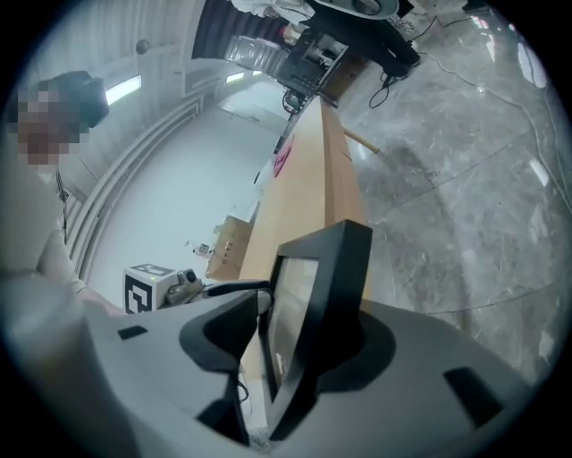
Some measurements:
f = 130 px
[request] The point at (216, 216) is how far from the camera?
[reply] 186.5 cm
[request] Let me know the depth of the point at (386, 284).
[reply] 39.5 cm
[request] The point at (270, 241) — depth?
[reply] 28.6 cm
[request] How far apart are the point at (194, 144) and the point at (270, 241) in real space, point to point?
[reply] 294.1 cm
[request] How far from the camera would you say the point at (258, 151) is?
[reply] 268.8 cm
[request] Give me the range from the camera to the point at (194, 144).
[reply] 206.4 cm
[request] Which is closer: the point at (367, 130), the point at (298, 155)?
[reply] the point at (298, 155)
